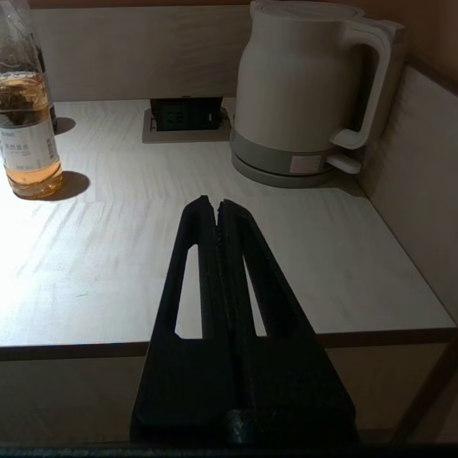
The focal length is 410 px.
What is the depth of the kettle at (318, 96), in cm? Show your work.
Real size ≈ 16.7 cm
Edges: (238, 83), (388, 108)
Apparent size = √((388 - 238)² + (108 - 83)²) = 152 px
Distance from the camera = focal length × real size / apparent size = 410 × 16.7 / 152 = 45.0 cm
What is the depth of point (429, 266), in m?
0.373
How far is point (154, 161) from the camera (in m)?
0.558
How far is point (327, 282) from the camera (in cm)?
37.6
